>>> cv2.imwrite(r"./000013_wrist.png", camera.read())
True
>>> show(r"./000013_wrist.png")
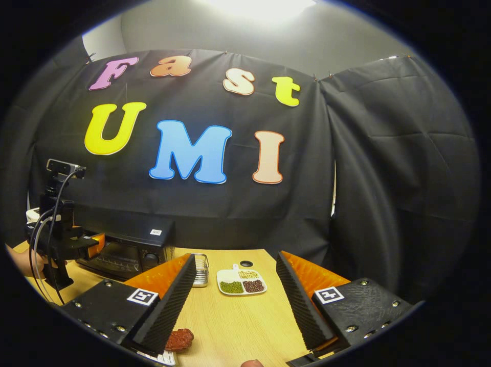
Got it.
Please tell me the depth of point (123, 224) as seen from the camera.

38.3cm.

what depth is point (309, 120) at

89.6cm.

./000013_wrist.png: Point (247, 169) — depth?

75.6cm.

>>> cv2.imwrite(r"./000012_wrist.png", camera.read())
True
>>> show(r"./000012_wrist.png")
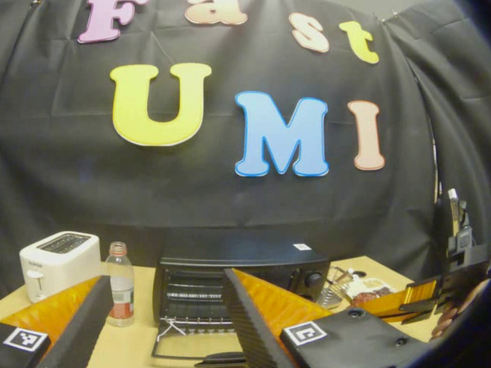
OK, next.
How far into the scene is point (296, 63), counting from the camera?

86.9cm.

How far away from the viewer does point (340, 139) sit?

90.2cm.

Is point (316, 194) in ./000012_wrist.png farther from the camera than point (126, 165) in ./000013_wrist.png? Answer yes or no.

Yes.

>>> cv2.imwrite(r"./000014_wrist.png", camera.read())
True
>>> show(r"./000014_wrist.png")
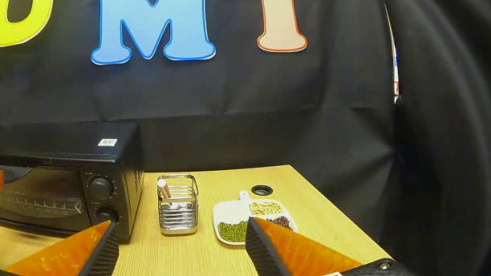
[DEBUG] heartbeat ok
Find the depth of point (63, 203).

32.8cm.

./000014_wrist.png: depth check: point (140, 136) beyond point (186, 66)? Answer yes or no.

No.

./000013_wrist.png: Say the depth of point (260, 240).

77.6cm.

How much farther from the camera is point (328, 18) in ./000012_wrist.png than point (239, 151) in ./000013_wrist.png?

20.1cm.

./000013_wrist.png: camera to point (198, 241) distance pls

68.0cm.

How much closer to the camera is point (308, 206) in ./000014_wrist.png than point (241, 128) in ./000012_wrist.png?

25.6cm.

